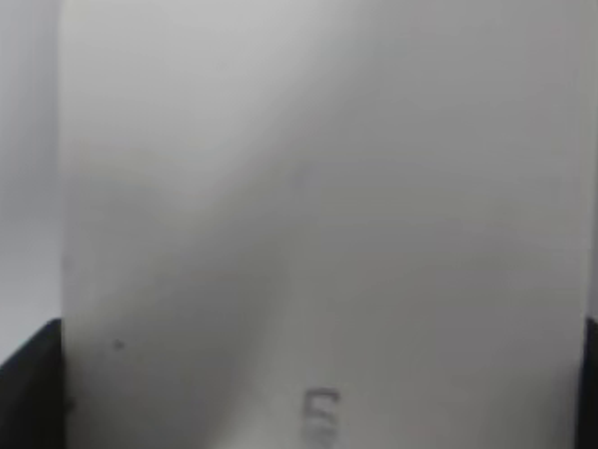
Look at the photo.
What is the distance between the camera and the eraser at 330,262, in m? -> 0.098
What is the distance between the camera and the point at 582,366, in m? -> 0.101
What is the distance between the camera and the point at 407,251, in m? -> 0.098
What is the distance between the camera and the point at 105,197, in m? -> 0.099
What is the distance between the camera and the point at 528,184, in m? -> 0.097
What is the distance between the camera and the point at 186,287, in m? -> 0.100
